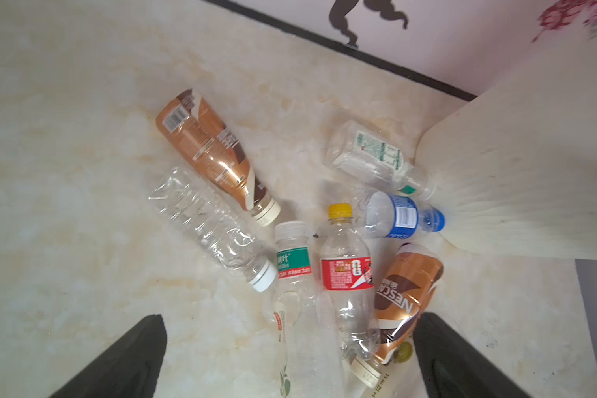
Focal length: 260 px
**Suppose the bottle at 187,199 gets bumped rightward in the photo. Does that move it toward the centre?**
yes

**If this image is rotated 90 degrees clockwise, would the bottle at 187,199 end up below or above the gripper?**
above

